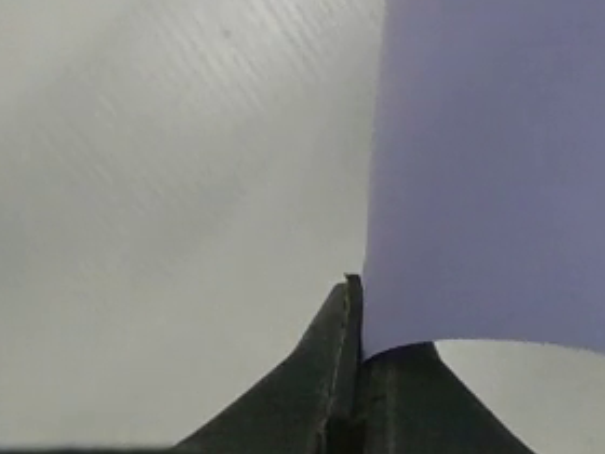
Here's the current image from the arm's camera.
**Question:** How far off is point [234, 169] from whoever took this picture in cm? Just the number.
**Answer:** 36.8

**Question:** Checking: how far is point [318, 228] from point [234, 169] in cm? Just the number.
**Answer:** 4.4

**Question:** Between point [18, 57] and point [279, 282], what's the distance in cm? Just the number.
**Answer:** 14.5

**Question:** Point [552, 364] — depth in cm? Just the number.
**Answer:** 37.1

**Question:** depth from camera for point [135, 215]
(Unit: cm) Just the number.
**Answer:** 38.1

